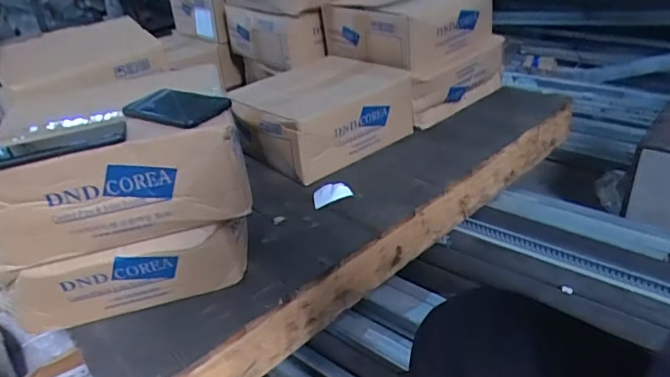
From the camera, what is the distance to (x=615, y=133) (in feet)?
4.652

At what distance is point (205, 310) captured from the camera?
70.3 centimetres

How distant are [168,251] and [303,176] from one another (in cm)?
37.1

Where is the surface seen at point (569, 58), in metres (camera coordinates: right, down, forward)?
(0.965, -0.532, 2.042)

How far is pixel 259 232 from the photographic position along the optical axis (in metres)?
0.850

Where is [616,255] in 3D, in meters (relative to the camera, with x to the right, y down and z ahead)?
(0.512, 0.123, 0.905)

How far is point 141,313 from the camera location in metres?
0.714

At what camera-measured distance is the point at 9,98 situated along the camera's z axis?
870 mm

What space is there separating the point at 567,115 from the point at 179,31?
1.441 meters

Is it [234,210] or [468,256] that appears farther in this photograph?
[468,256]

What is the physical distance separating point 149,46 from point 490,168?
0.738 metres

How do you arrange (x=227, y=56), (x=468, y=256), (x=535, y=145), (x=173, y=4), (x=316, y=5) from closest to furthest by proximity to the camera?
1. (x=468, y=256)
2. (x=535, y=145)
3. (x=316, y=5)
4. (x=227, y=56)
5. (x=173, y=4)

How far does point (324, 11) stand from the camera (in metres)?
1.430

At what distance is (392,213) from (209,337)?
0.366 metres

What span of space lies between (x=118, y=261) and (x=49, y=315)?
134 millimetres

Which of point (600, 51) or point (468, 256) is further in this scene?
point (600, 51)

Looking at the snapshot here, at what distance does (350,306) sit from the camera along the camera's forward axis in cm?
81.2

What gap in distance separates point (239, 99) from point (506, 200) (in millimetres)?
616

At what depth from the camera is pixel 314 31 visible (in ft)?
4.645

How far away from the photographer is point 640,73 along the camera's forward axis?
1.822m

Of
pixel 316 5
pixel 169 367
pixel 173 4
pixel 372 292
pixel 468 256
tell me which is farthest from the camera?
pixel 173 4

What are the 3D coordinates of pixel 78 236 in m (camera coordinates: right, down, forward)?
(-0.327, 0.062, 0.633)

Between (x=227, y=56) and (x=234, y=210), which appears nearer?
(x=234, y=210)
